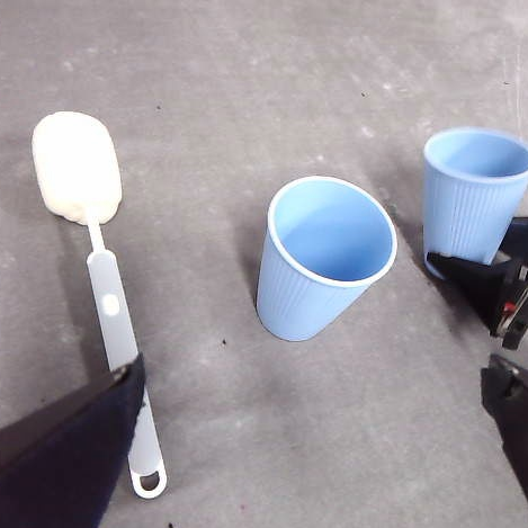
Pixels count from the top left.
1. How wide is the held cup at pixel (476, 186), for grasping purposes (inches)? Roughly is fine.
Around 3 in across.
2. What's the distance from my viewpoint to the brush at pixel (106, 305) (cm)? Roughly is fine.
34 cm, roughly.
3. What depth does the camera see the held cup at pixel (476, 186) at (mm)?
I'd estimate 367 mm.
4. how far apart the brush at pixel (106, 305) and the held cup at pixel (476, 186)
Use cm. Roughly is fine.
27 cm or so.
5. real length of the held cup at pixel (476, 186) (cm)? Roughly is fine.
11 cm, roughly.
